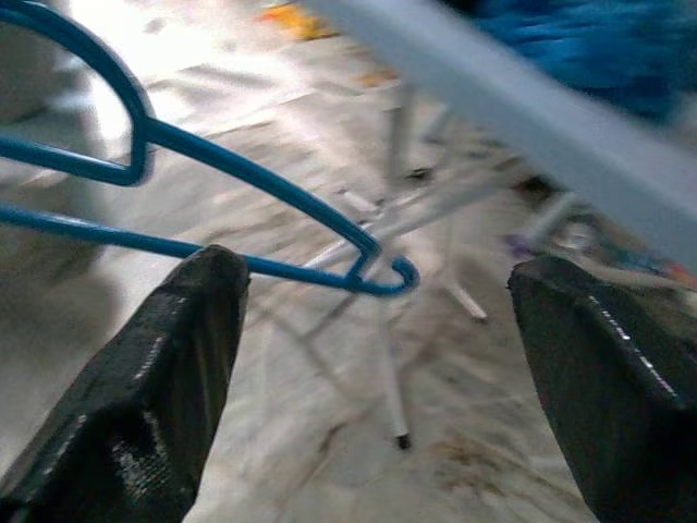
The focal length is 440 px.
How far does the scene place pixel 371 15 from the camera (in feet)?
1.404

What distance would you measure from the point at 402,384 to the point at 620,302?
0.982m

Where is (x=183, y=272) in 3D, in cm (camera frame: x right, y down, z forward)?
(-3.0, 0.3, 8.1)

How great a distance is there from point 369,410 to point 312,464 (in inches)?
6.64

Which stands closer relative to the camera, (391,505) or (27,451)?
(27,451)

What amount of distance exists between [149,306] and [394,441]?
3.034 feet

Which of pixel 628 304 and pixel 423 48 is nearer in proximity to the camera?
pixel 628 304

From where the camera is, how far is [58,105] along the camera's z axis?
33.53 inches

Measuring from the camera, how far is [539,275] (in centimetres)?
8.7

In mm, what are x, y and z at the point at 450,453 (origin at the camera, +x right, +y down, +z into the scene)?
(217, 421, 934)

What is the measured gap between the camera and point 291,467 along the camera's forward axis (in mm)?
811

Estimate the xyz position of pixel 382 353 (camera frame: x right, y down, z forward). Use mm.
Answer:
(75, 212, 953)

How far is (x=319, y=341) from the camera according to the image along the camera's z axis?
100.0 centimetres

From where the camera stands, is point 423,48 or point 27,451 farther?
point 423,48

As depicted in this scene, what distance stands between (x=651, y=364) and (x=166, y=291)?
73mm

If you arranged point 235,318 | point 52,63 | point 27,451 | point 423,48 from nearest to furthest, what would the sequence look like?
point 27,451
point 235,318
point 423,48
point 52,63

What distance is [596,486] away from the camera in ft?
0.228

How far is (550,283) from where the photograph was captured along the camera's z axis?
81mm

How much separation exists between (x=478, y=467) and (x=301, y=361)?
44.2 centimetres

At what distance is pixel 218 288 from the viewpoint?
0.255ft

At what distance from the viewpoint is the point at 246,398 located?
2.817 ft

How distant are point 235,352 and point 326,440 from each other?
837mm

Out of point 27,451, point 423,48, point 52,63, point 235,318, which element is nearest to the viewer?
point 27,451
